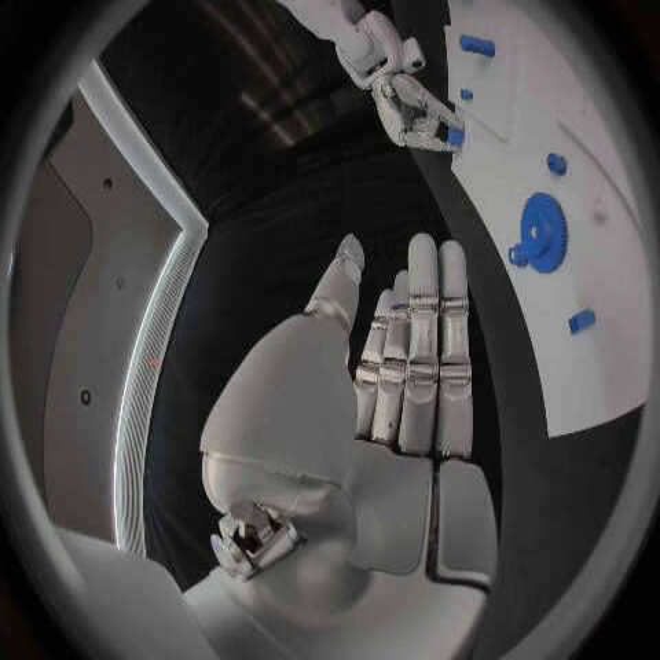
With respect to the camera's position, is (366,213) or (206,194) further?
(206,194)

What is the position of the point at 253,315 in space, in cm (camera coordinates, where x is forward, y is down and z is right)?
(82.2, -5.9, -36.0)

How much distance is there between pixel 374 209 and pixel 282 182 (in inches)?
33.06

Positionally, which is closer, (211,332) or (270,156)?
(211,332)

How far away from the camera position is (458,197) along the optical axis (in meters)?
0.30

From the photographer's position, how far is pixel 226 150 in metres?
1.00

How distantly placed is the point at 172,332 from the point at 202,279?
346 millimetres

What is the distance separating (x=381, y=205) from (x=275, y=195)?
0.82 m

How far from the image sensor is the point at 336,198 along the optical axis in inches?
39.14

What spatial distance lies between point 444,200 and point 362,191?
0.70 meters

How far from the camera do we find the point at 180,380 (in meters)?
0.79

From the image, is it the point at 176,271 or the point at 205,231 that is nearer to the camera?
the point at 176,271

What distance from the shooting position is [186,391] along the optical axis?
2.459 ft

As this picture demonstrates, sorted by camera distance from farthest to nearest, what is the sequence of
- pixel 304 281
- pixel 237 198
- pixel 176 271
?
1. pixel 237 198
2. pixel 176 271
3. pixel 304 281

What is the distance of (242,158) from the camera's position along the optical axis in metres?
1.08

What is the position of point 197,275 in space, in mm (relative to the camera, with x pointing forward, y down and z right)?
(1140, -323, -974)

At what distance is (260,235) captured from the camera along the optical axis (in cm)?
107.3

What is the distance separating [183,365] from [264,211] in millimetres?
956

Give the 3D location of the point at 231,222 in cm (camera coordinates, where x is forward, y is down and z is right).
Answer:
(130.6, -70.7, -81.2)

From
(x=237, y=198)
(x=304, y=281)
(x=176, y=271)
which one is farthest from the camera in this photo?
(x=237, y=198)

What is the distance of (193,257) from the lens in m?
1.18

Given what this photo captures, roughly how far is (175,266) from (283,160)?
0.98m

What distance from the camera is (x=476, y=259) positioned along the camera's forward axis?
0.920 feet
